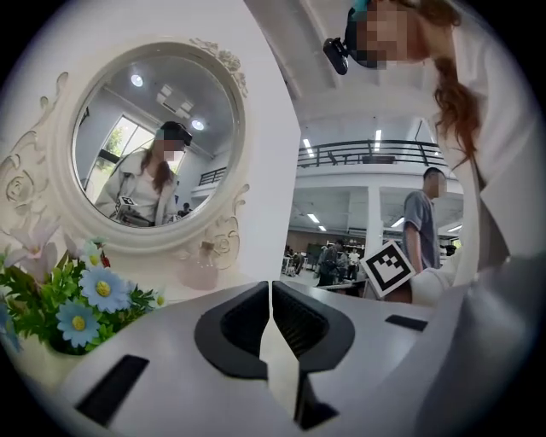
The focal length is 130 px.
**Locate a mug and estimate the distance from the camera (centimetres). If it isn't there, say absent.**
absent

**Which is nearest the camera out of the spot at <368, 223> and the mezzanine railing near <374, 148>? If it isn't there, say absent.**
spot at <368, 223>

**Find which of the spot at <241, 160> and the spot at <192, 243> lies farther from the camera.**
spot at <241, 160>

